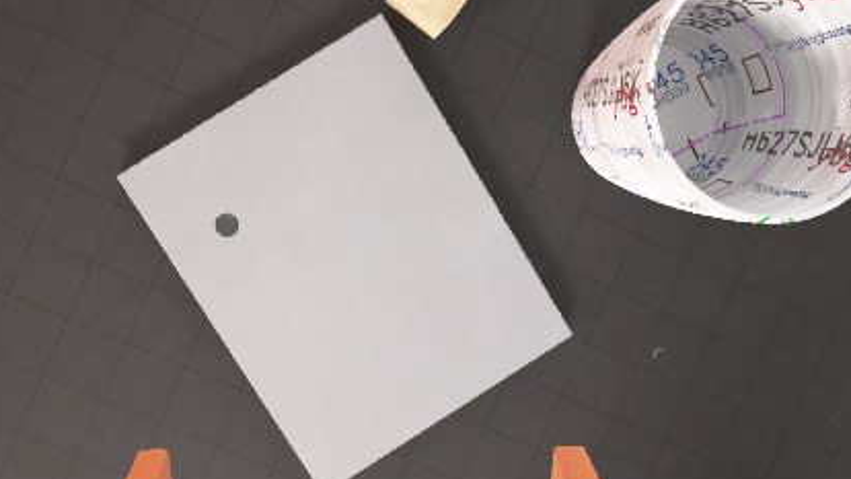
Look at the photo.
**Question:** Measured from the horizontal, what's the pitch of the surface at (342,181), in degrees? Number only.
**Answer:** 0

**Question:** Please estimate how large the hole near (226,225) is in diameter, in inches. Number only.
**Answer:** 0.3

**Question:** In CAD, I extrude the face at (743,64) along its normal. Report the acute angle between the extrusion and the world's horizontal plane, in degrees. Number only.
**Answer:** 9

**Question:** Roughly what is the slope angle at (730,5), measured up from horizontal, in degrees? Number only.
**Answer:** 83

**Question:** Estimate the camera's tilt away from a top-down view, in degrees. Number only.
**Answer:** 11

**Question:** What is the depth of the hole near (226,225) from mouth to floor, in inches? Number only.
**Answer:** 0.2

